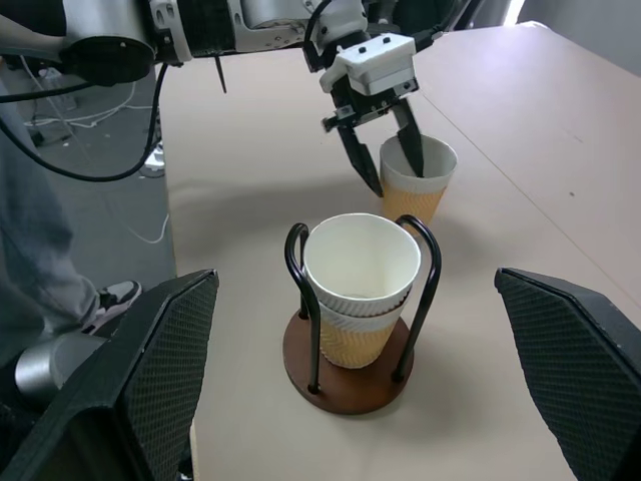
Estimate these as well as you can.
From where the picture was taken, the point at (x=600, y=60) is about 72.7cm away.
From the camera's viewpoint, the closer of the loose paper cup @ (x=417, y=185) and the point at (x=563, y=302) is the point at (x=563, y=302).
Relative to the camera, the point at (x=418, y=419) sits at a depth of 28.4cm.
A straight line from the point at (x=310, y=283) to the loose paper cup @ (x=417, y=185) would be 16.5cm long.
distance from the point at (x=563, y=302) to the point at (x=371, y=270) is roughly 20.0cm
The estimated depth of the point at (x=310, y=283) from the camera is 22.8cm.
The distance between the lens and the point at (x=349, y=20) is 32.5cm.
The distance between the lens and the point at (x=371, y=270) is 27.7cm.
